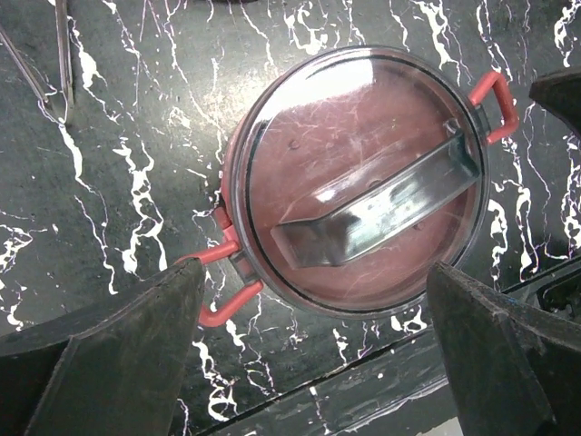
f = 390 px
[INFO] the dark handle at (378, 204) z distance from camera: 0.168 metres.
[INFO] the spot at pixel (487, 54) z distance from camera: 0.399 metres.
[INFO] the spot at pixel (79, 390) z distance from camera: 0.076 metres.
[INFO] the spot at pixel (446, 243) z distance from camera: 0.222 metres.
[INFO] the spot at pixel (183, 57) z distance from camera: 0.342 metres.
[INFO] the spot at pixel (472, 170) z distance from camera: 0.176 metres.
